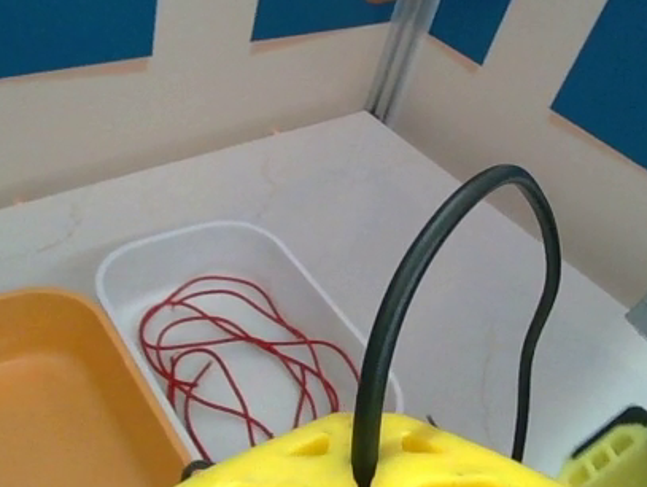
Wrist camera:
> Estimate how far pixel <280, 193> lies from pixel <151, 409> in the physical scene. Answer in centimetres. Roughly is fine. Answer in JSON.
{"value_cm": 35}
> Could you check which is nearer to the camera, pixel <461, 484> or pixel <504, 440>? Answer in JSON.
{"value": "pixel <461, 484>"}
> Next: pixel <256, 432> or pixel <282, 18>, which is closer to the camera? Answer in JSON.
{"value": "pixel <256, 432>"}
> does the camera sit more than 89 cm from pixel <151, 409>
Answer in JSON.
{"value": false}
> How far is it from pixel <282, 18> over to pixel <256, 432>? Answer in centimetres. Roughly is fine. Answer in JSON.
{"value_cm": 46}
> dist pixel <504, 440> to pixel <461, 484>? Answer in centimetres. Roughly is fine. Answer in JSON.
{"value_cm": 51}
